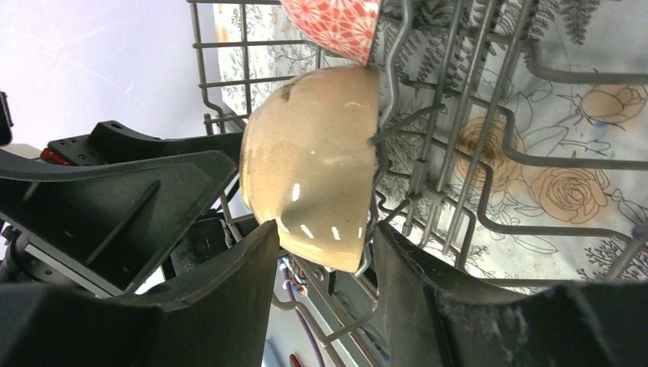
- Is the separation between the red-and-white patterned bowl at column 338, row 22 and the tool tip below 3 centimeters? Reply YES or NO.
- NO
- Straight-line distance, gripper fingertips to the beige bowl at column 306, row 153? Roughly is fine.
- About 3 centimeters
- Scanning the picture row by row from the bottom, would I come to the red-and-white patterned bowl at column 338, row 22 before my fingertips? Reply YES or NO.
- NO
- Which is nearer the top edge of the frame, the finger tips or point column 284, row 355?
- The finger tips
